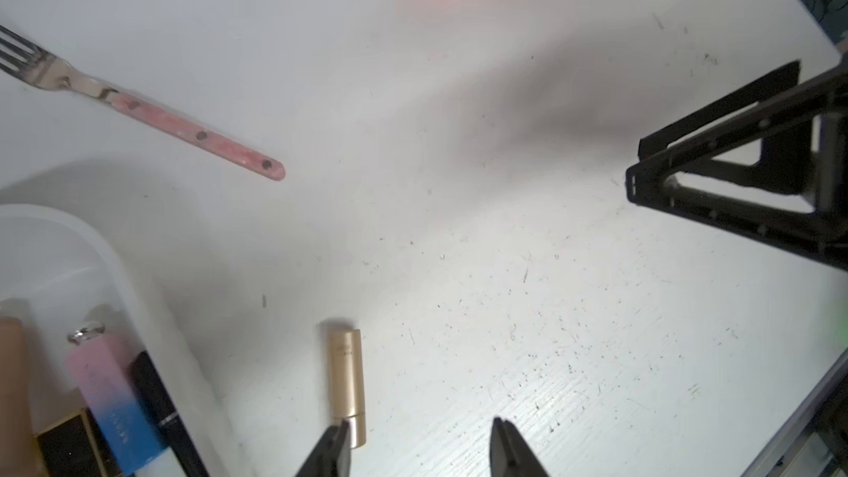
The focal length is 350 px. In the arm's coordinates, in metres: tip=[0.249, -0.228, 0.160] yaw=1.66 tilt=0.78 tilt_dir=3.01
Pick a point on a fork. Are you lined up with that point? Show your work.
Fork: at (13, 53)
Spot straight below the gripper: (375, 386)
Offset right in the image ~ -0.245 m
Offset up in the image ~ 0.196 m
Image right, in the arm's axes = (cos(yaw), sin(yaw)) = (cos(1.66), sin(1.66)) = (-0.089, 0.996)
Image up, in the arm's axes = (-sin(yaw), cos(yaw)) = (-0.996, -0.089)
Move = offset right * image right + offset up * image up = -0.245 * (-0.089, 0.996) + 0.196 * (-0.996, -0.089) = (-0.173, -0.261) m
Target = tip + move = (0.249, -0.228) + (-0.173, -0.261) = (0.076, -0.489) m
Distance to move = sqrt((-0.173)**2 + (-0.261)**2) = 0.313 m
Lined up (within 0.02 m)? 0.313 >= 0.02, so no
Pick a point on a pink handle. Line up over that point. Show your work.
Pink handle: at (131, 105)
Spot straight below the gripper: (375, 386)
Offset right in the image ~ -0.169 m
Offset up in the image ~ 0.168 m
Image right, in the arm's axes = (cos(yaw), sin(yaw)) = (cos(1.66), sin(1.66)) = (-0.089, 0.996)
Image up, in the arm's axes = (-sin(yaw), cos(yaw)) = (-0.996, -0.089)
Move = offset right * image right + offset up * image up = -0.169 * (-0.089, 0.996) + 0.168 * (-0.996, -0.089) = (-0.152, -0.183) m
Target = tip + move = (0.249, -0.228) + (-0.152, -0.183) = (0.097, -0.411) m
Distance to move = sqrt((-0.152)**2 + (-0.183)**2) = 0.238 m
Lined up to begin with (within 0.02 m)? 0.238 >= 0.02, so no
